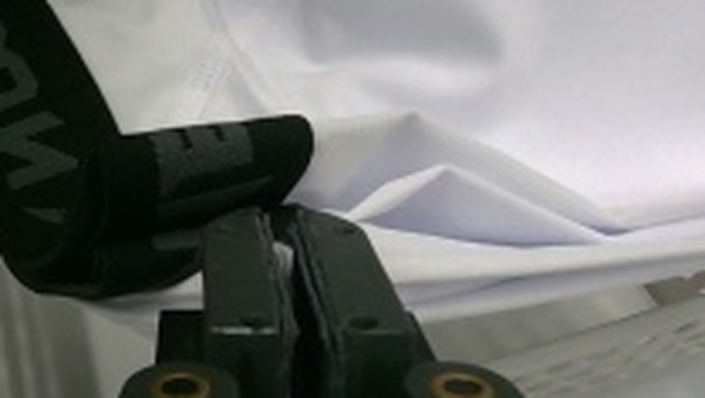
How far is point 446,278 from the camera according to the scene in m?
0.145

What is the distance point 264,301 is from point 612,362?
19.1 centimetres

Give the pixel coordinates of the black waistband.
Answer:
(59,180)

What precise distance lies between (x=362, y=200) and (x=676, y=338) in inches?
5.68

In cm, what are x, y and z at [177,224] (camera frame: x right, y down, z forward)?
(-2.9, 0.4, 12.0)

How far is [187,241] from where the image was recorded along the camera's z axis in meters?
0.121

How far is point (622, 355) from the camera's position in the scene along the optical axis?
24.2 cm

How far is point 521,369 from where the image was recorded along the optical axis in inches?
8.24

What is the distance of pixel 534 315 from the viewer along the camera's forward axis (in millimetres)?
299

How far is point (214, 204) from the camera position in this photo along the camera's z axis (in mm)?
122

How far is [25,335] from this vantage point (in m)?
0.258

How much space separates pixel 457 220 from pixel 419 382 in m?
0.089

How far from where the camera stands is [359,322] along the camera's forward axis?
0.080 m

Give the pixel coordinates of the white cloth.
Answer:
(544, 35)

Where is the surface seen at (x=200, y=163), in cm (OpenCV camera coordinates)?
(-2.4, -0.6, 11.4)
